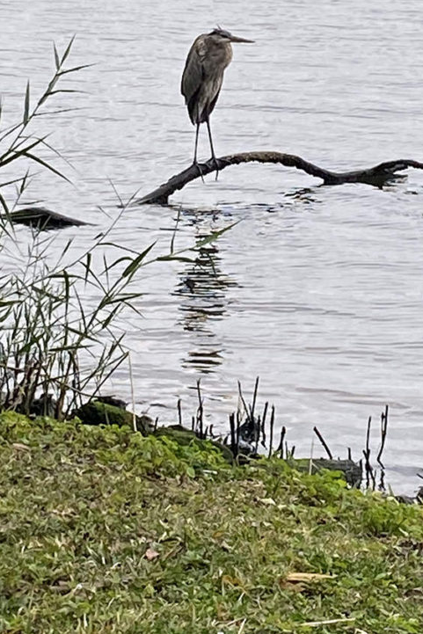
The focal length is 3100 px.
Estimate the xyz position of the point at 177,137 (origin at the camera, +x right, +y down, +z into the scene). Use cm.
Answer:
(-38, -199, 3439)

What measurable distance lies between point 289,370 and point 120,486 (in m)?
8.15

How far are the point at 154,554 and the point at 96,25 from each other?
124 feet

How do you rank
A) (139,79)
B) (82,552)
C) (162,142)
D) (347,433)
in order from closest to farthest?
(82,552) → (347,433) → (162,142) → (139,79)

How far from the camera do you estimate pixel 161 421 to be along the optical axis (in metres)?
16.1

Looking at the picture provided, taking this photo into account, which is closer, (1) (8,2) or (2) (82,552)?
(2) (82,552)

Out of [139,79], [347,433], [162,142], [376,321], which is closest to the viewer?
[347,433]

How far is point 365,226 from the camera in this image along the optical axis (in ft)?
91.2

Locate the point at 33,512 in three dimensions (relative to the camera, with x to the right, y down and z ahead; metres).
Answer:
(-0.58, 0.64, 10.15)

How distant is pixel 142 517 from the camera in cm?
1018

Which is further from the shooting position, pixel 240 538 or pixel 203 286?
pixel 203 286

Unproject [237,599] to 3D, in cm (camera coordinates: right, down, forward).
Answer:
(7, 81, 892)

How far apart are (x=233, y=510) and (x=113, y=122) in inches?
998

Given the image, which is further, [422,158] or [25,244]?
[422,158]

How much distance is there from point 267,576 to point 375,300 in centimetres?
1361

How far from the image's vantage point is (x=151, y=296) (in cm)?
2247

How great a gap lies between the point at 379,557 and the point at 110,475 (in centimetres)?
160

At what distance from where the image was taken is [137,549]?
9631 mm

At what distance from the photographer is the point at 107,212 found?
1095 inches

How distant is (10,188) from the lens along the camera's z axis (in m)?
29.3

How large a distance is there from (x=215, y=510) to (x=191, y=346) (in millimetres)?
9554

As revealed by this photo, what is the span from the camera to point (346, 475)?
13506 mm

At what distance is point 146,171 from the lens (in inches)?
1234
